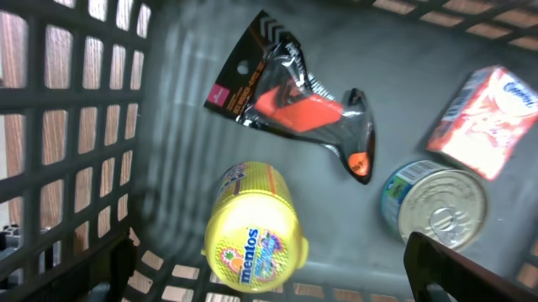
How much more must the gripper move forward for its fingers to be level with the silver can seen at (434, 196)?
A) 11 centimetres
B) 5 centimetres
A) 11 centimetres

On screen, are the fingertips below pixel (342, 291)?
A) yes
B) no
B) no

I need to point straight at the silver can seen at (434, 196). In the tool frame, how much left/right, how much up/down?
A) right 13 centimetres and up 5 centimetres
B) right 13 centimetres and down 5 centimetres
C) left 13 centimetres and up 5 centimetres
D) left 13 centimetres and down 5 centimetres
B) right 13 centimetres and down 5 centimetres

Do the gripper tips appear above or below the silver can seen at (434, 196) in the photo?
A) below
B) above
A) below

